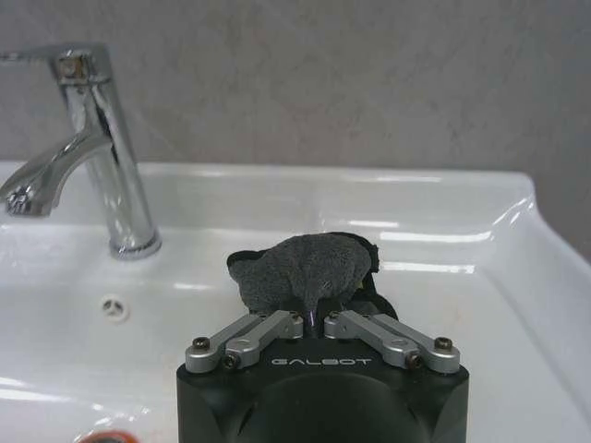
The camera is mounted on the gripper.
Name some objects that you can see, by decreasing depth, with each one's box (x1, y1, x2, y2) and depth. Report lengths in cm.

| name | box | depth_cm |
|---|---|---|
| white ceramic sink | [0, 164, 591, 443] | 33.8 |
| chrome faucet | [0, 43, 162, 259] | 26.4 |

